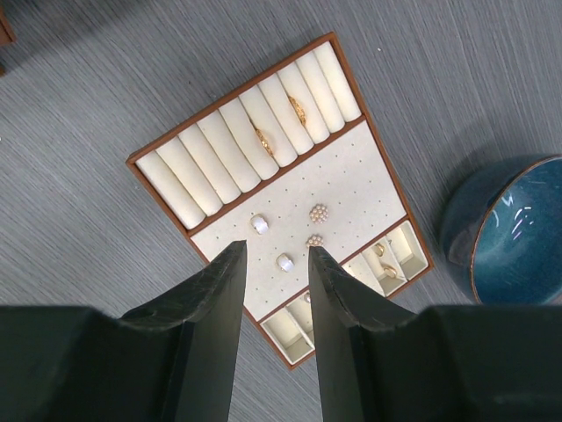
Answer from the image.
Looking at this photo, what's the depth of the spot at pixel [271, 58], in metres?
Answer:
0.235
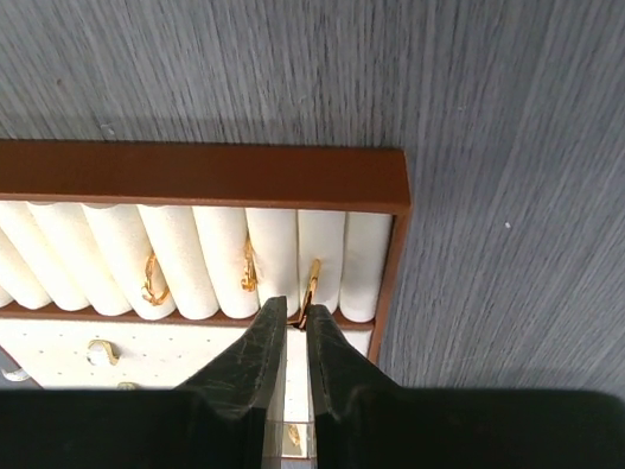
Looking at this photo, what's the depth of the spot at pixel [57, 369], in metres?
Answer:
0.197
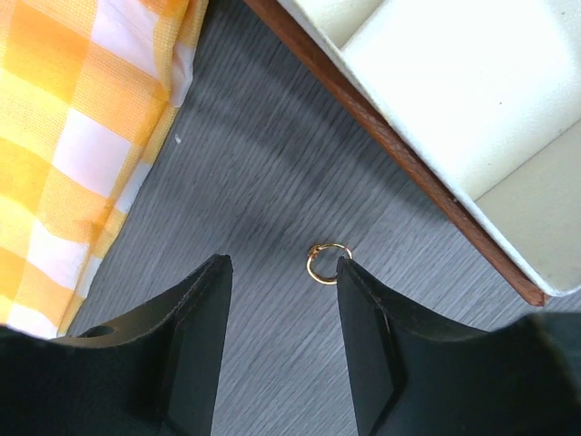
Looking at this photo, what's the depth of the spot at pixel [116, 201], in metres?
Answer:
0.144
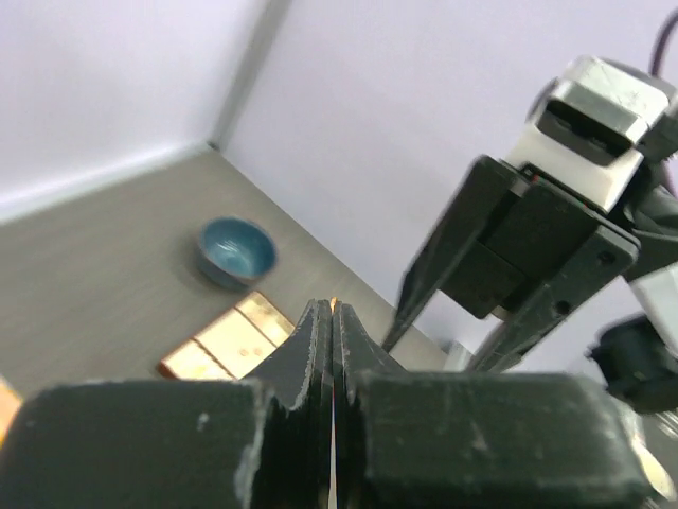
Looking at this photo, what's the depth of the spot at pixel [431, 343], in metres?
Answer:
0.912
